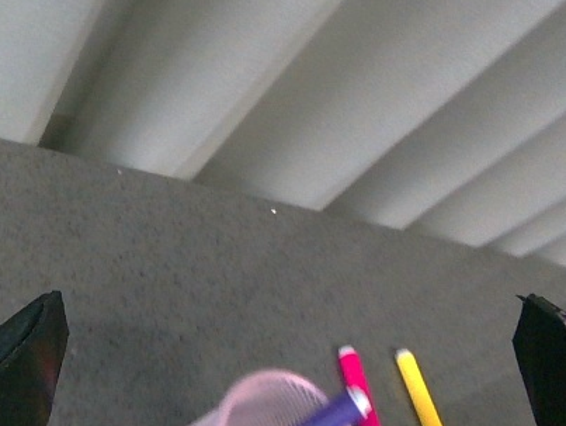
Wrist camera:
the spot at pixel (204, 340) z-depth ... 39 centimeters.
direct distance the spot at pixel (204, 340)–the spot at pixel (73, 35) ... 22 centimeters.
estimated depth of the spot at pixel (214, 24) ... 38 centimeters.
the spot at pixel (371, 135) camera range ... 50 centimeters.
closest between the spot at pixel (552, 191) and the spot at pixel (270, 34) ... The spot at pixel (270, 34).
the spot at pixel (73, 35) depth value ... 33 centimeters.
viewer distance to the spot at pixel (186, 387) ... 36 centimeters.
